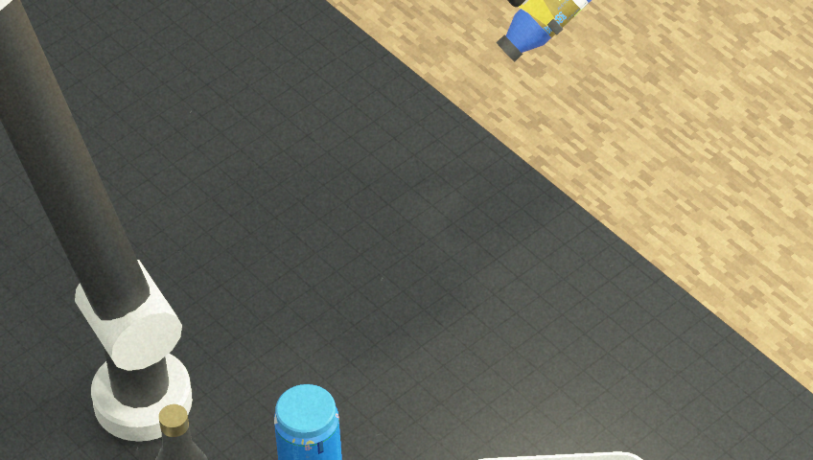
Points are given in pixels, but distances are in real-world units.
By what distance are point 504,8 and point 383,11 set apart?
8.29 inches

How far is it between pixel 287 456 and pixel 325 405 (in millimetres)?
74

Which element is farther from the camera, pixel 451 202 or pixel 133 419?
pixel 451 202

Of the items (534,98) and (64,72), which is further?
(534,98)

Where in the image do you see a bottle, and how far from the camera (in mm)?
[536, 30], 3003 mm

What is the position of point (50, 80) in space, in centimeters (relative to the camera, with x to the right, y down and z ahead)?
(-34.7, -14.6, 265.6)

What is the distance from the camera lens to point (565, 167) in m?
4.475

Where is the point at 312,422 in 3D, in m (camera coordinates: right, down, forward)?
(-0.101, 0.206, 2.921)

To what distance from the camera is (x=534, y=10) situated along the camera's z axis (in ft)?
9.666

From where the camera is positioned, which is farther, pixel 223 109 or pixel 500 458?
pixel 223 109

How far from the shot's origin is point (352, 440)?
10.121ft

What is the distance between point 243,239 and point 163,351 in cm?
31.5

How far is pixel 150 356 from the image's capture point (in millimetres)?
2994

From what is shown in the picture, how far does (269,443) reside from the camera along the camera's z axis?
308.5 cm

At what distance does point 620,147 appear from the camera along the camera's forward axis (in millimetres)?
4500

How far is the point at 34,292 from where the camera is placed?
3236mm

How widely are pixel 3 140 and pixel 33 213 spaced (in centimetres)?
12.9

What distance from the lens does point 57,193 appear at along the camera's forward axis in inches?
108.71
